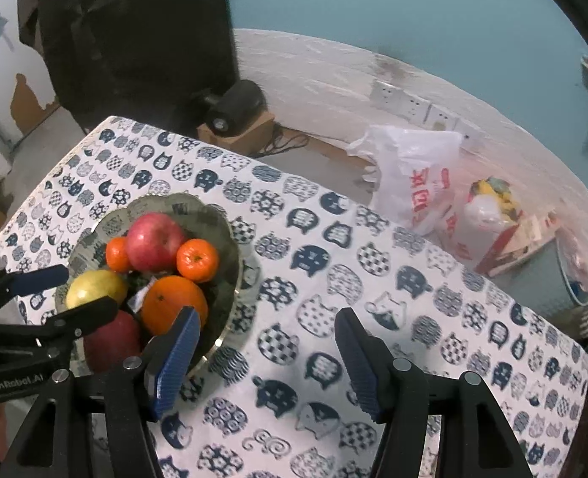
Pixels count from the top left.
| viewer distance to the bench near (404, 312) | 26.1 cm |
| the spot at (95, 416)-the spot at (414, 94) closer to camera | the spot at (95, 416) |
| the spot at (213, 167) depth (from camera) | 35.0 cm |
